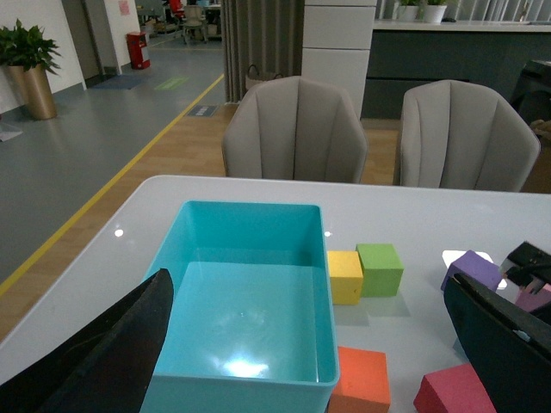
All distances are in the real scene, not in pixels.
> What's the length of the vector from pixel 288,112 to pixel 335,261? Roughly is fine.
58cm.
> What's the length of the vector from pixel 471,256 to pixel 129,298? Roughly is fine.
58cm.
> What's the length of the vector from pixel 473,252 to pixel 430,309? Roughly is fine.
12cm.
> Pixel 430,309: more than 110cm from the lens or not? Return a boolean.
False
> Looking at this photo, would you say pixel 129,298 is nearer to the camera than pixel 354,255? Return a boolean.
True
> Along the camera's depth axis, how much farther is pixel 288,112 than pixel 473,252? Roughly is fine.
43cm.
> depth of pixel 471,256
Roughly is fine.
54cm.
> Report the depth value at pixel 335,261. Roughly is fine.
53cm.
